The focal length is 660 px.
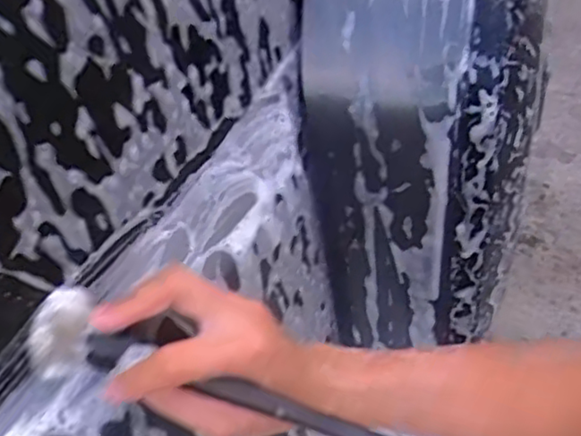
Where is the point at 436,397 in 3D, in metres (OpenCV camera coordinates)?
(0.095, 0.116, 0.414)

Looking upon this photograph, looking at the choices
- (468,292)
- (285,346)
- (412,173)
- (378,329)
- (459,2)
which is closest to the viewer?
(285,346)

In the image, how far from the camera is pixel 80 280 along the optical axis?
0.40 metres

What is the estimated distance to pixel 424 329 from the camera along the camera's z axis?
79.1cm

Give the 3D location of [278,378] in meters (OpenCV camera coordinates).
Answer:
(-0.006, 0.094, 0.382)

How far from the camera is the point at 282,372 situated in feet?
1.27

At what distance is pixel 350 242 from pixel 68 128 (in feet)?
1.26

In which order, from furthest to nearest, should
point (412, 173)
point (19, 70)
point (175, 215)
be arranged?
point (412, 173)
point (175, 215)
point (19, 70)

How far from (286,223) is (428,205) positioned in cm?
16.8

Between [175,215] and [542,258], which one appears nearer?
[175,215]

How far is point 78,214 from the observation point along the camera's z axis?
386 mm

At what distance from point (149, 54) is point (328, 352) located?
0.718 feet

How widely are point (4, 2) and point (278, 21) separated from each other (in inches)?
11.03

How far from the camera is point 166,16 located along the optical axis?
432mm

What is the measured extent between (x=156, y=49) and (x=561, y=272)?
1.77m

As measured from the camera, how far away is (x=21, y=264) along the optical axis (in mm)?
358

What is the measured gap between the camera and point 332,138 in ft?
2.02

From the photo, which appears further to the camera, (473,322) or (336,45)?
(473,322)

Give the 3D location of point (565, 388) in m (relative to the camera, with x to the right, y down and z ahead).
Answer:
(0.180, 0.111, 0.410)

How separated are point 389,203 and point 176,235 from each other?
0.26 metres

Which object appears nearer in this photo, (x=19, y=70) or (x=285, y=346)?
(x=19, y=70)

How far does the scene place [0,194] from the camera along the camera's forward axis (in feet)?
1.11

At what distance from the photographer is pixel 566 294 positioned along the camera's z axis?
1878 mm
